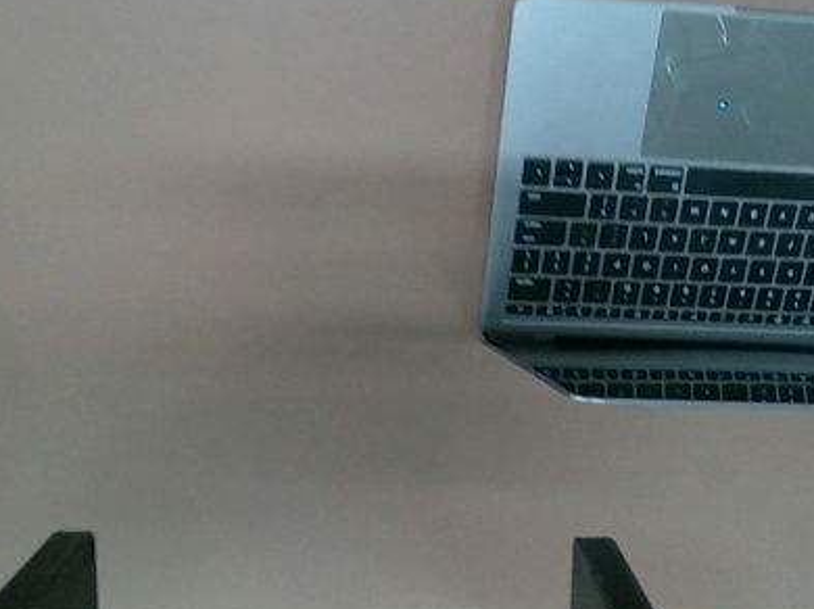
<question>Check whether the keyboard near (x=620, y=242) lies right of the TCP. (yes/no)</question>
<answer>yes</answer>
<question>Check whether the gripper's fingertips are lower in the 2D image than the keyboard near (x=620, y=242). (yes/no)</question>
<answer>yes</answer>
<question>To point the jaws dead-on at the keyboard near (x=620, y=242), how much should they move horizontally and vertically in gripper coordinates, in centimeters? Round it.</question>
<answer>15 centimeters to the right, then 4 centimeters up</answer>
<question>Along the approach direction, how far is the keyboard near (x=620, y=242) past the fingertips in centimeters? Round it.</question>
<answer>about 33 centimeters</answer>
